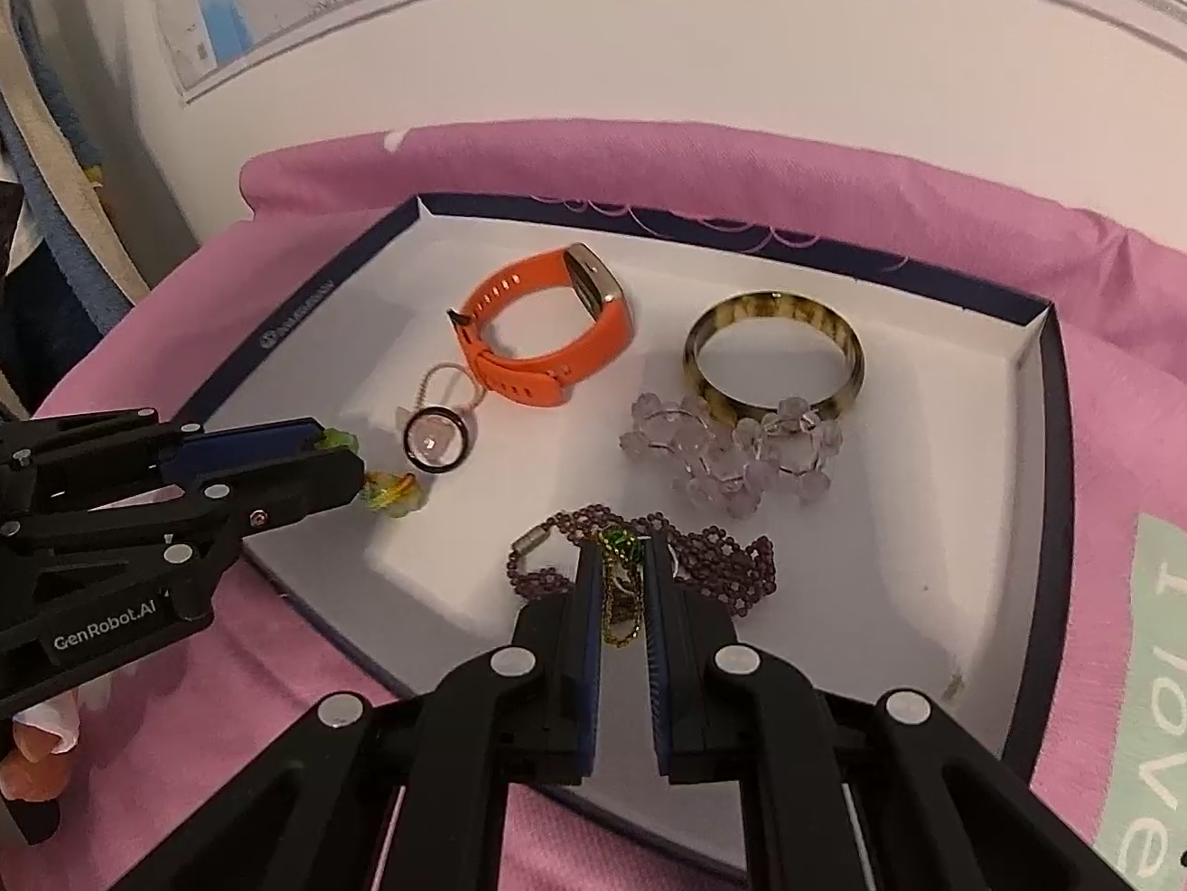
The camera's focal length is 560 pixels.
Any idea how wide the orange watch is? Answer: 0.059 metres
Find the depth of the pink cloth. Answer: 0.124 metres
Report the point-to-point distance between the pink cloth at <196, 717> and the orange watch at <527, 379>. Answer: 0.166 metres
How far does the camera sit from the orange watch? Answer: 0.174 metres
